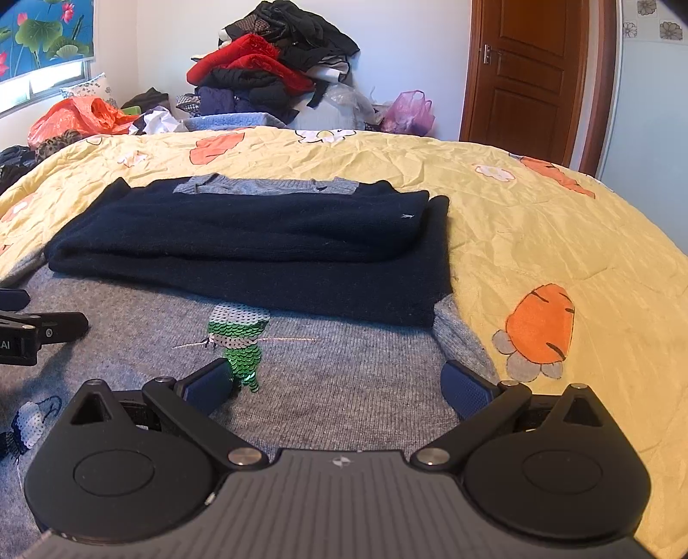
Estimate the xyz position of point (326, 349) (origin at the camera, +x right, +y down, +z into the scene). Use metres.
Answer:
(-0.007, 0.030, 0.155)

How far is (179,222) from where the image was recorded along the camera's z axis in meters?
0.231

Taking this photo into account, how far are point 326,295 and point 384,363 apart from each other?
5.5 cm

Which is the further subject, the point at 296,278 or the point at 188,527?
the point at 296,278

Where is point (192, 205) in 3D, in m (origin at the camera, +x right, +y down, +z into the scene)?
(-0.130, -0.073, 0.257)

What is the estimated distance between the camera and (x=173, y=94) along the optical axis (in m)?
2.054

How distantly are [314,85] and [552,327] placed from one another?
1.828 metres

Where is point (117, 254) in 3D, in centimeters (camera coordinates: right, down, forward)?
(-17.3, -2.6, 20.5)

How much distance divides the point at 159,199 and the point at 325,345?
0.266 metres

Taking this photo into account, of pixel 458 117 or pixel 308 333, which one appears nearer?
pixel 308 333

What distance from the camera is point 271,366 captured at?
5.78 inches

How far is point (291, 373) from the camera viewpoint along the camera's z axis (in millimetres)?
143

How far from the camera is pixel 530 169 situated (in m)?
0.444

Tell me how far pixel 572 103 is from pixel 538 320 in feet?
8.071

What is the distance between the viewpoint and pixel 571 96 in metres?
1.518

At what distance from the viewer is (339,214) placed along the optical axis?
0.217 m

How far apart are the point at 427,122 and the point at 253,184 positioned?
1.789 meters

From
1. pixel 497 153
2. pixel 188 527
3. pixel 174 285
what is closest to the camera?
pixel 188 527

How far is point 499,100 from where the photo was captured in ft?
5.540

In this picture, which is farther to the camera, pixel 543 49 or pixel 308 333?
pixel 543 49

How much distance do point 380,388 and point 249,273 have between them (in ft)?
0.360

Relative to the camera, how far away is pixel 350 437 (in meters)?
0.119

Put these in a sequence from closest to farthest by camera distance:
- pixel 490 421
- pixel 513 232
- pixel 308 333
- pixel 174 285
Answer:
pixel 490 421 < pixel 308 333 < pixel 174 285 < pixel 513 232
